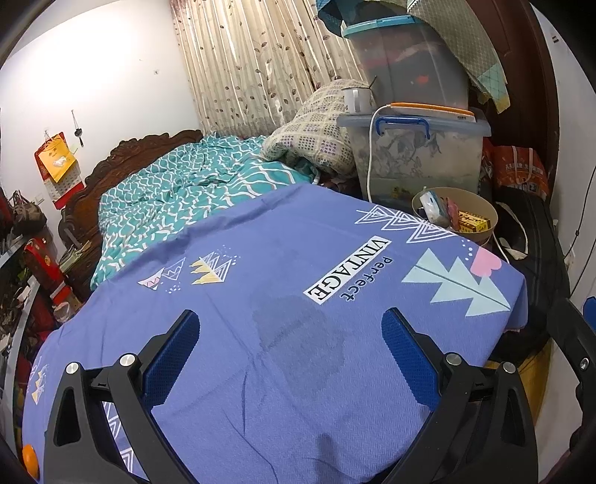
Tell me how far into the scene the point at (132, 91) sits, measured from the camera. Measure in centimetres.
142.2
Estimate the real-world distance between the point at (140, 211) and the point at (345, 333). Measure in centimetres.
130.3
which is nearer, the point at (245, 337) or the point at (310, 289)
point at (245, 337)
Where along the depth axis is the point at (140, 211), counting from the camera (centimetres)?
109.3
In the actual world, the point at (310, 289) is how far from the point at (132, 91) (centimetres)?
255.3
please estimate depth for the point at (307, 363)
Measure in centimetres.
22.7
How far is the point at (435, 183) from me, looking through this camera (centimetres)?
52.2
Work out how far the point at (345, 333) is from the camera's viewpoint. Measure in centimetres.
24.7
